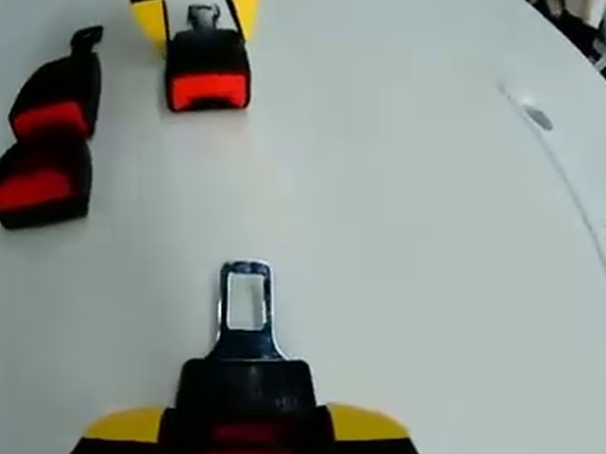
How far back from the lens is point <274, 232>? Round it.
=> around 0.18 meters
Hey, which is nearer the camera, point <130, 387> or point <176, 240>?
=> point <130, 387>
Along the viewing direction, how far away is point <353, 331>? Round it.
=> around 0.16 meters
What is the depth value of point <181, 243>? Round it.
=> around 0.16 meters
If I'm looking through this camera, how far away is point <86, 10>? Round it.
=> around 0.27 meters
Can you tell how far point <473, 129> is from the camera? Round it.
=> around 0.27 meters
